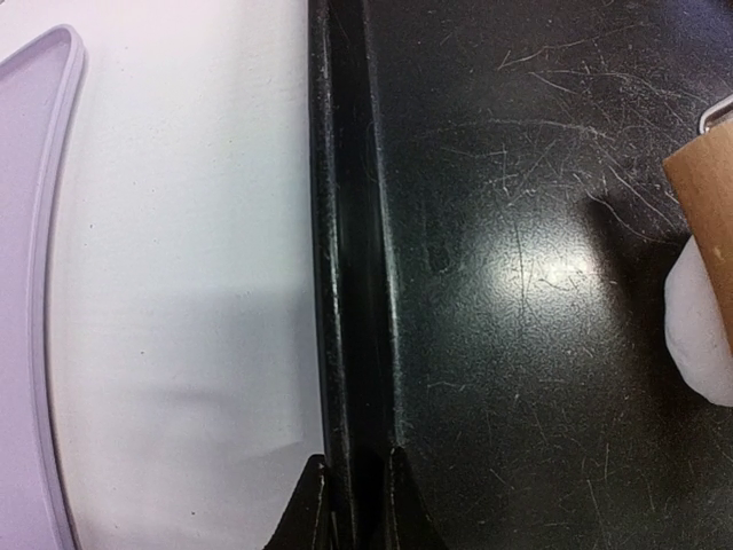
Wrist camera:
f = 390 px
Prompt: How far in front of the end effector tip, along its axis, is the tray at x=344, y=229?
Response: 3 centimeters

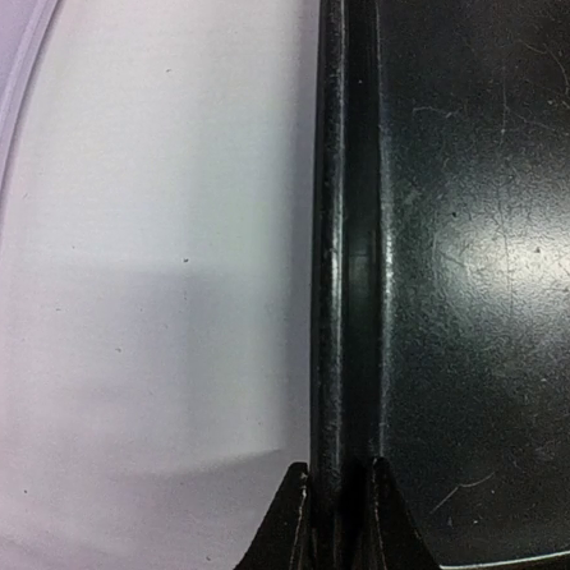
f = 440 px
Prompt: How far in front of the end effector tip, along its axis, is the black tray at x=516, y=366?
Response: 2 centimeters

